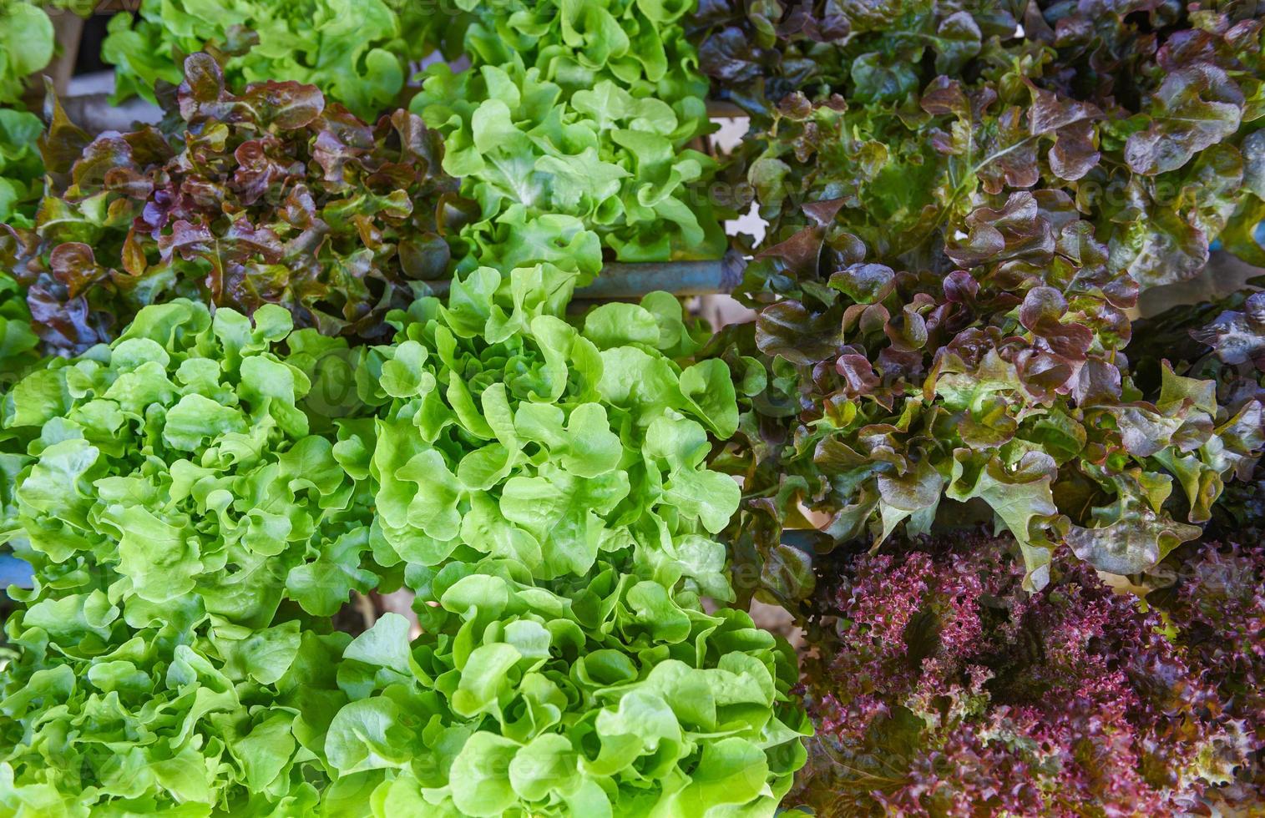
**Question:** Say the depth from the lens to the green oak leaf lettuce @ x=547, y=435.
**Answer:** ~23.4 in

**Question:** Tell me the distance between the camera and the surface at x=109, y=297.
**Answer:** ~27.7 in

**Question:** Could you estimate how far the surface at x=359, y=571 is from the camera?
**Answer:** ~26.1 in

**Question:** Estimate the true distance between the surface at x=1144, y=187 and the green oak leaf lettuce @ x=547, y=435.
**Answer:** ~16.1 in

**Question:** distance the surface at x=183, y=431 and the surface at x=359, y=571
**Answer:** ~5.3 in

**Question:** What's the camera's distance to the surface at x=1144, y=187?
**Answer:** ~26.4 in

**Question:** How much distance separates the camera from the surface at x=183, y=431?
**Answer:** ~24.7 in

